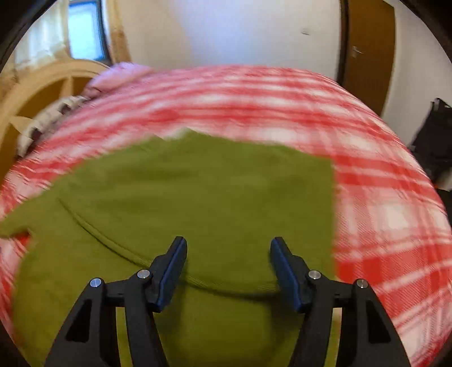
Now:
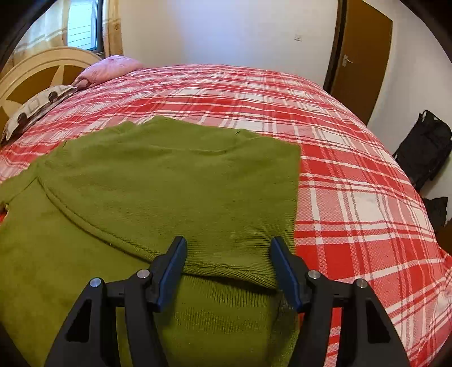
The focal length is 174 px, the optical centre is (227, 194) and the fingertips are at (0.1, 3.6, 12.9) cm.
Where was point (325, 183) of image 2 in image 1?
[355, 193]
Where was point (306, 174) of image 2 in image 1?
[337, 185]
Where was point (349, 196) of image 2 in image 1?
[377, 205]
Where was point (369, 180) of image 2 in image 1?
[394, 186]
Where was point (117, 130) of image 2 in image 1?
[144, 146]
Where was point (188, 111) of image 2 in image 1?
[212, 120]
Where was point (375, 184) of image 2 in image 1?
[399, 190]
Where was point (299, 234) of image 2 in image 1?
[334, 249]
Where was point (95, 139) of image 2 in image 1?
[122, 158]
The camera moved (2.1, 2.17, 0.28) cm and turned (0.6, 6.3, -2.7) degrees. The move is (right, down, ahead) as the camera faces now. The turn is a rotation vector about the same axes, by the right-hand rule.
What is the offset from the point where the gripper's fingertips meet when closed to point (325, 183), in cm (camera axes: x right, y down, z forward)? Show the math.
Match in image 1: (355, 193)
Lens distortion: too large to triangulate
Depth by eye: about 18.1 cm
Right of the camera: about 11.4 cm
Down from the camera: about -1.3 cm
From the fingertips = (right, down, depth) - fingertips = (11.4, -1.3, 18.1) - (0.1, 3.6, 12.9) = (11.3, -4.9, 5.2) cm
Would closing now pinch that exact spot? no
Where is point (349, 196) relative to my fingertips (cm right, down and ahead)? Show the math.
Match in image 1: (377, 205)
Lens distortion: too large to triangulate
Depth by eye: about 16.9 cm
Right of the camera: about 14.4 cm
Down from the camera: about 0.2 cm
From the fingertips = (right, down, depth) - fingertips = (14.4, 0.2, 16.9) - (0.1, 3.6, 12.9) = (14.3, -3.4, 4.0) cm
Would closing now pinch that exact spot? no
